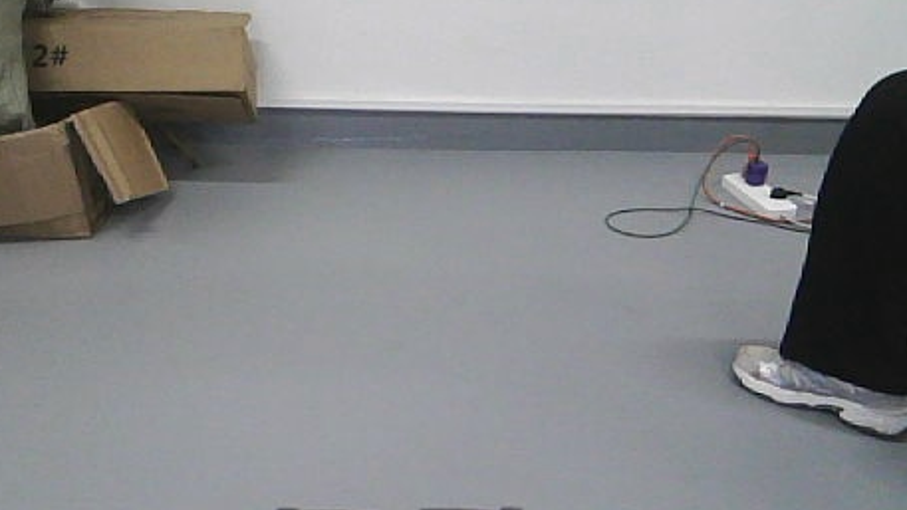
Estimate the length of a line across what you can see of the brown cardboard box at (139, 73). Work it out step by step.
Actual size ≈ 25.9 cm
Opposite edges: (139, 115), (141, 10)
Apparent size = √((141 - 139)² + (115 - 10)²) = 105 px
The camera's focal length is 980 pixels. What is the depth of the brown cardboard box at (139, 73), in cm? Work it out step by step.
Depth = focal length · actual size / apparent size = 980 · 25.9 / 105 = 241.7 cm
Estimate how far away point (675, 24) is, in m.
2.475
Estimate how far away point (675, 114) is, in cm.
259.4
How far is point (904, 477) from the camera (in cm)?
153.3
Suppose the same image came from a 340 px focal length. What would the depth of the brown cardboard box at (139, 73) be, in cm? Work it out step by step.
Depth = focal length · actual size / apparent size = 340 · 25.9 / 105 = 83.9 cm
